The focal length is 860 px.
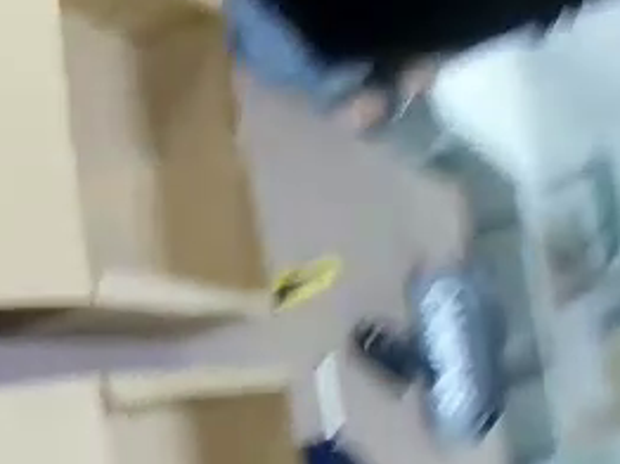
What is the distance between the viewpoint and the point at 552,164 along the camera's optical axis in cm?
210.3

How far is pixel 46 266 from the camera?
0.410 metres

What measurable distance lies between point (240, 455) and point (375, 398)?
30.6 centimetres

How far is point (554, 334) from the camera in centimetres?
204.5

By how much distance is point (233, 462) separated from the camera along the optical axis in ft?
1.952

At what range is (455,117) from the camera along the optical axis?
4.792 feet

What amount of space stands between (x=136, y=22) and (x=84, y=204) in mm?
153

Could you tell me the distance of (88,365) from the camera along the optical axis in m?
0.535

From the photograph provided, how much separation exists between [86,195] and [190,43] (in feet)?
0.487

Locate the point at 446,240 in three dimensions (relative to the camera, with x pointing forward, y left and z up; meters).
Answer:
(1.190, -0.189, -0.010)

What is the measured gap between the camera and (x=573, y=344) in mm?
2120

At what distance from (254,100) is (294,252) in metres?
0.150

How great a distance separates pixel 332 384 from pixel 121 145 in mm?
320

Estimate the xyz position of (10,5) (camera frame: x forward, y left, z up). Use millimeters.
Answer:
(436, 161, 125)

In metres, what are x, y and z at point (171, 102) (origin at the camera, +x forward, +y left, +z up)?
(0.643, 0.105, 0.099)

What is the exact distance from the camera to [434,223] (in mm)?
1166

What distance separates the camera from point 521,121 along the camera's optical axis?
187.7 centimetres

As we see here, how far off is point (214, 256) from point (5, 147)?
8.83 inches
